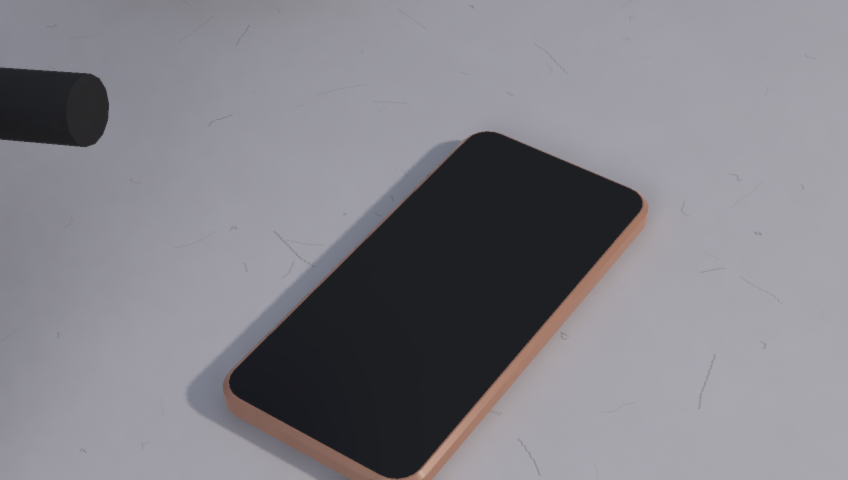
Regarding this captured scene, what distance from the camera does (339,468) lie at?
0.463 metres

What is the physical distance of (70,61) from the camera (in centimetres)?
60.8

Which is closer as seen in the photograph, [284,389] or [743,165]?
[284,389]

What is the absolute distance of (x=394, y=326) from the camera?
1.629 feet

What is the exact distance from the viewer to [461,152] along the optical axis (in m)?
0.555

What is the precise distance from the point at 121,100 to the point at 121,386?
0.139 meters

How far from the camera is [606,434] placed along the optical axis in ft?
1.560

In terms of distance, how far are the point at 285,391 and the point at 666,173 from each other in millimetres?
162

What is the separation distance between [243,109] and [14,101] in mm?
119

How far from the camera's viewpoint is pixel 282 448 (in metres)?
0.474

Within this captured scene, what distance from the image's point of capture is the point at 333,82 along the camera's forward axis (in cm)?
59.7

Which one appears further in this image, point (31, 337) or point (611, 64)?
point (611, 64)

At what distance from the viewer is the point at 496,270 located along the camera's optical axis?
0.513m

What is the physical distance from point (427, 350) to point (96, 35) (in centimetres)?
21.3

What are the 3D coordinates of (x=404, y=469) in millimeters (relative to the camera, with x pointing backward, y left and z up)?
(-457, 5, -65)

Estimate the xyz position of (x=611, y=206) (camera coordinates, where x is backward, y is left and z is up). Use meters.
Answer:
(-0.534, -0.062, 0.011)

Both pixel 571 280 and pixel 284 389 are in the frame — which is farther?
pixel 571 280
